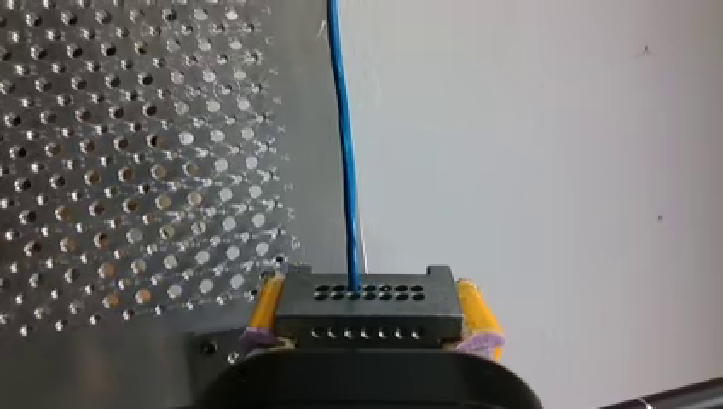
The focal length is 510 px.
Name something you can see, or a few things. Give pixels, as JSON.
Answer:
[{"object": "black connector", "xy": [367, 305]}]

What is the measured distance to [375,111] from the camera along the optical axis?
37.8cm

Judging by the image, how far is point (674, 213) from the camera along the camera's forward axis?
45.7cm

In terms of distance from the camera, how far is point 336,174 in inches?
14.53

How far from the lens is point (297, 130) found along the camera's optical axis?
1.186 feet

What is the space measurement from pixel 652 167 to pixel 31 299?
48.4cm

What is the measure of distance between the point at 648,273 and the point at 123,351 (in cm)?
43.0

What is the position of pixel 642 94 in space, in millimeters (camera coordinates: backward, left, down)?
(-438, -236, -106)

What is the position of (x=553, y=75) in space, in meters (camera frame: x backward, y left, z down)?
(-0.414, -0.152, -0.115)

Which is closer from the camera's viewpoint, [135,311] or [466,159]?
[135,311]

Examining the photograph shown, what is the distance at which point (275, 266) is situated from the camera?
360 mm

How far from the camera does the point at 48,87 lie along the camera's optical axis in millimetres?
323

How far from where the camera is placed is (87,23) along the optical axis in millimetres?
327

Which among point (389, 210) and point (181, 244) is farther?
point (389, 210)

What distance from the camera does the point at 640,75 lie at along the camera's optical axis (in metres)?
0.436

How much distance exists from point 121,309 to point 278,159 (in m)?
0.142

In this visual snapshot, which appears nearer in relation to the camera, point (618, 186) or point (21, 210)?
point (21, 210)

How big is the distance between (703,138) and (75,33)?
0.505 m
